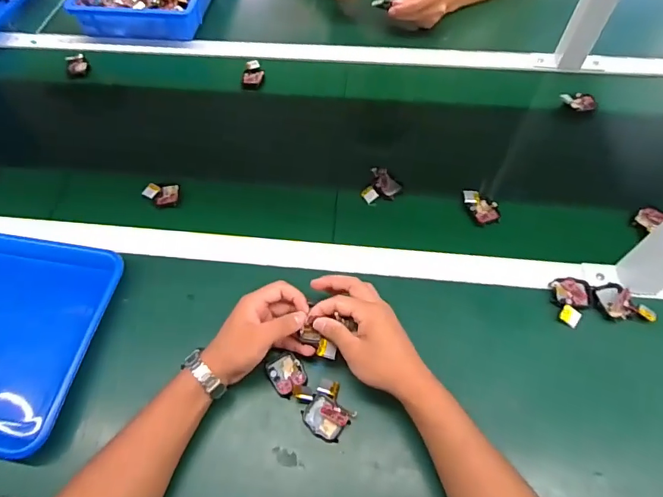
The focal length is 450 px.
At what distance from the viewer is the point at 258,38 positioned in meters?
0.916

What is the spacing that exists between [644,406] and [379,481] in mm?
297

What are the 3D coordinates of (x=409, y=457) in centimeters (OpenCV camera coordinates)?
(8.0, 21.4, 46.2)

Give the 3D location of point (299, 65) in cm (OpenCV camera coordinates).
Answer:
(-5.7, -32.4, 79.0)

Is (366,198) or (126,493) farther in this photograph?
(366,198)

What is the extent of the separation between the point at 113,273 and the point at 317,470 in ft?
1.091

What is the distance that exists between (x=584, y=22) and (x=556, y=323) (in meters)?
0.489

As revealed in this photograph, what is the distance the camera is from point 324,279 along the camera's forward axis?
0.506 metres

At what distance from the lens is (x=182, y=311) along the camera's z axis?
0.555m

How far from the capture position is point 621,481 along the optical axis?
0.451 m

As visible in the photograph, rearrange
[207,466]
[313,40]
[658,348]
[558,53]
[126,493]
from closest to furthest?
[126,493] < [207,466] < [658,348] < [558,53] < [313,40]

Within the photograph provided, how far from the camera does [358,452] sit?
465mm

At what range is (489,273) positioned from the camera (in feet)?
1.943

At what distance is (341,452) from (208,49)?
0.684 meters

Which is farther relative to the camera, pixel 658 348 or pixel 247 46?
pixel 247 46

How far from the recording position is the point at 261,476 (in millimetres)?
452

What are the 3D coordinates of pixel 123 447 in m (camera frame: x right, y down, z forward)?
(-0.196, 0.187, 0.410)

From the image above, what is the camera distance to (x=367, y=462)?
460 mm

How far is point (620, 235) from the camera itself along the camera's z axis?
0.636 meters

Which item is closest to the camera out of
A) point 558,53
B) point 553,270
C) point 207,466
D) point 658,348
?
point 207,466

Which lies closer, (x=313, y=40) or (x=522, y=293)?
(x=522, y=293)

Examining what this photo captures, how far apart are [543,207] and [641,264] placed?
212 millimetres

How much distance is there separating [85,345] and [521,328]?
508 millimetres
